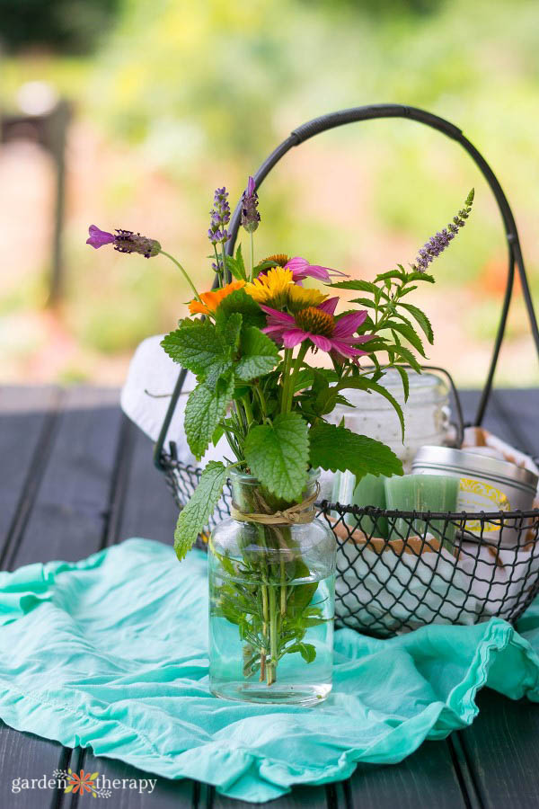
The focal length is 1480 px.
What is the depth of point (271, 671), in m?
0.94
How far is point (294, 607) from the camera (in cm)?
93.1
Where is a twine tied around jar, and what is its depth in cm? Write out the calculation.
Position in the image: (283, 515)
Edges: (234, 519), (315, 509)
Size in the image = sqrt((315 - 234)^2 + (519 - 509)^2) = 82 px
Real size: about 5.1 cm
Depth = focal length * real size / size in the image = 1480 * 5.1 / 82 = 92.0 cm
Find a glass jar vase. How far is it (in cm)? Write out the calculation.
Position in the image: (271, 598)
Edges: (251, 475), (273, 702)
Size in the image = sqrt((273 - 251)^2 + (702 - 475)^2) = 228 px
Real size: about 14.3 cm
Depth = focal length * real size / size in the image = 1480 * 14.3 / 228 = 92.8 cm
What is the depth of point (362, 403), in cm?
112.3
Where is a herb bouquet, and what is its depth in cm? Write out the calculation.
Position in the image: (282, 440)
Edges: (250, 178), (260, 699)
Size in the image = sqrt((260 - 250)^2 + (699 - 178)^2) = 521 px
Real size: about 32.0 cm
Depth = focal length * real size / size in the image = 1480 * 32.0 / 521 = 90.9 cm
